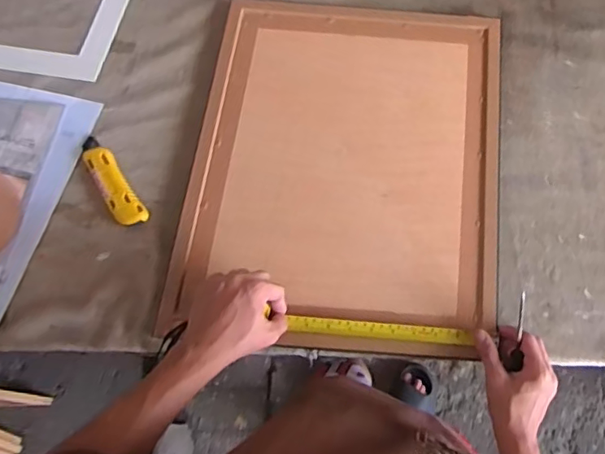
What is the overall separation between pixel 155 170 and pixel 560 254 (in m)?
0.553

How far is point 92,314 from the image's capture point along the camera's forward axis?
2.368 feet

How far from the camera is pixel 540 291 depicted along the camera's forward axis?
0.631 m

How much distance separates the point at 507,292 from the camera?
636 mm

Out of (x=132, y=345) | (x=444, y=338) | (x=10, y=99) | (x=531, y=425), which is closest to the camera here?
(x=531, y=425)

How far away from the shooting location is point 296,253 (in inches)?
27.14

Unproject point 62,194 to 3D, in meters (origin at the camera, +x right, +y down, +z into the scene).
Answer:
(-0.308, -0.049, 0.784)

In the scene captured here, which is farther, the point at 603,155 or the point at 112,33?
the point at 112,33

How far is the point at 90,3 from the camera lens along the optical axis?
855 millimetres

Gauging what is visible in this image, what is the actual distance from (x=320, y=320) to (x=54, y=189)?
40.6 cm

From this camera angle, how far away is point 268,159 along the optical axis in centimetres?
72.1

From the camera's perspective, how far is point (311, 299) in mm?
666

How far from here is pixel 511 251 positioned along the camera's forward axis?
0.652m

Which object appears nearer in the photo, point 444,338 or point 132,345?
point 444,338

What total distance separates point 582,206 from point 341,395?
1.285 ft

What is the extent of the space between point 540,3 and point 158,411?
2.383ft

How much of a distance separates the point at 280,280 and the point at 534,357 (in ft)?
1.033

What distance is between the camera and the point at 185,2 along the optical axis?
0.828 m

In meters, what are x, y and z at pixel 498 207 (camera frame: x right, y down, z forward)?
(0.258, -0.025, 0.657)

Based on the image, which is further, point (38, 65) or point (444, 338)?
point (38, 65)

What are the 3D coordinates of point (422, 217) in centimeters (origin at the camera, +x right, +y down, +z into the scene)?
(15.8, -1.2, 67.2)

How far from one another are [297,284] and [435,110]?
0.978 feet

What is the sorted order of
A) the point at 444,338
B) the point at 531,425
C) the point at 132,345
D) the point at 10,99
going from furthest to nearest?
the point at 10,99 > the point at 132,345 > the point at 444,338 > the point at 531,425
